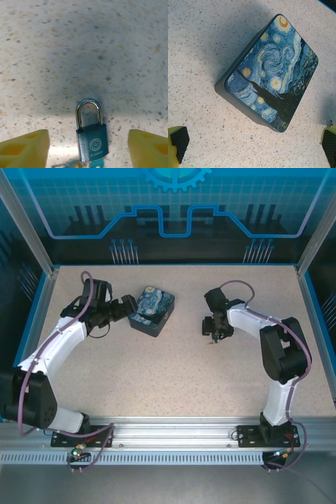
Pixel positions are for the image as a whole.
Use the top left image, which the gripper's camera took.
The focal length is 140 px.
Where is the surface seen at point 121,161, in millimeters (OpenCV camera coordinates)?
(33, 68, 118)

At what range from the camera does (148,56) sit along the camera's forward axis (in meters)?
0.10

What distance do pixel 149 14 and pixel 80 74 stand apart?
6.8cm

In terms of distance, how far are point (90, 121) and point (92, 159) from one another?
0.03 m

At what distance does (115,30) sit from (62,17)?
4.1 centimetres

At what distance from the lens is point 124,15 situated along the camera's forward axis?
0.10m

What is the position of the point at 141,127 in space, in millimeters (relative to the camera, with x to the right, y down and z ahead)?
(48, 36, 112)

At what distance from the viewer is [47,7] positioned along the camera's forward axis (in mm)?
104

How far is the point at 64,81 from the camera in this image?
111mm

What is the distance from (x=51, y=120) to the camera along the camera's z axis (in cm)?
11.7

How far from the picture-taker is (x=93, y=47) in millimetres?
106

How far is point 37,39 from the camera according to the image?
10.8cm

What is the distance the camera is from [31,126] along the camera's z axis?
119mm

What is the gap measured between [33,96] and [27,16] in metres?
0.06
